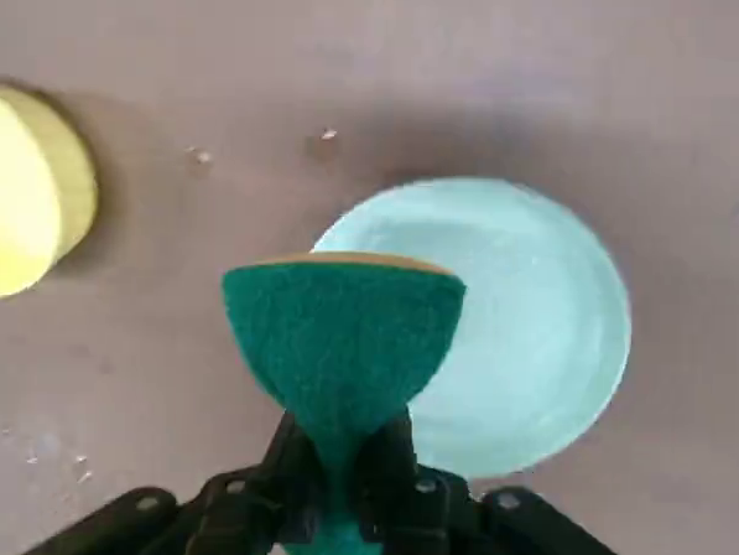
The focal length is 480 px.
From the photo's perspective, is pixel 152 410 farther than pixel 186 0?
Yes

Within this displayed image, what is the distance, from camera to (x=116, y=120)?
0.860 feet

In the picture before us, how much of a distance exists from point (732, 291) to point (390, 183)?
185mm

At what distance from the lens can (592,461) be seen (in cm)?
29.3

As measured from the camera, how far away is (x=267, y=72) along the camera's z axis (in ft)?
0.785

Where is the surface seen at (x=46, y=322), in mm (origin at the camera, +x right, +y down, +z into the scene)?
(-217, 30, 322)

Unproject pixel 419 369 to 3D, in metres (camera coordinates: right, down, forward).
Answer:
(0.013, 0.024, 0.125)

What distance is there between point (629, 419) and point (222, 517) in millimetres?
264

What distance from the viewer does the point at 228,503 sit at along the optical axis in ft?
0.314

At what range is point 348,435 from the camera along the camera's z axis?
12.5 cm

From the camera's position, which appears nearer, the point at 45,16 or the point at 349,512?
the point at 349,512

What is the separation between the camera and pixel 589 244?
0.231m

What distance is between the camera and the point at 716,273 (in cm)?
24.0

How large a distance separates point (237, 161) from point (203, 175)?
0.072 feet

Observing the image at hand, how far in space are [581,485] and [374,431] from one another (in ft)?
0.783

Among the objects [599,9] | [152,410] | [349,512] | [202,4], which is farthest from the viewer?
[152,410]

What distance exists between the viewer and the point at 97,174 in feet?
0.906

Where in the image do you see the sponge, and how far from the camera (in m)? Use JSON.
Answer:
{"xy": [341, 337], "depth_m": 0.121}
